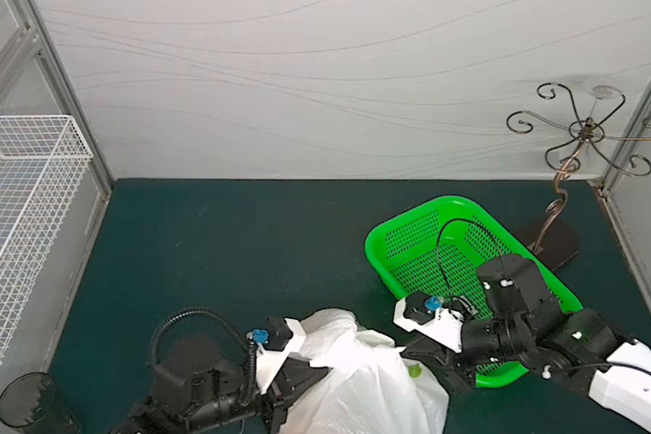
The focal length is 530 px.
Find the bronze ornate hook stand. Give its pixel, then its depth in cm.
(550, 239), 107.2 cm
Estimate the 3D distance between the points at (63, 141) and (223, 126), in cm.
43.3
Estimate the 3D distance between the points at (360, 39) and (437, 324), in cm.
59.8
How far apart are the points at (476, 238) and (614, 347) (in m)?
0.56
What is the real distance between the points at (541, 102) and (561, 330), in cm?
49.9
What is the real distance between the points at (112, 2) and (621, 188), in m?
1.16
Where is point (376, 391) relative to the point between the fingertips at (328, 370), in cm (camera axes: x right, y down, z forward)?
6.4, 2.3, -2.2
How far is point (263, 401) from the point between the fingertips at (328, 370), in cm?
10.5
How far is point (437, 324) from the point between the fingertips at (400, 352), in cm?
13.2
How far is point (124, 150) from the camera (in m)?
1.18
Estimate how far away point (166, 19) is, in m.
0.95
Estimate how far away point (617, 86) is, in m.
0.93
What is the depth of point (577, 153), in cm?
90.0
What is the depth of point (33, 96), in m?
0.98
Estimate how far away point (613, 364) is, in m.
0.52
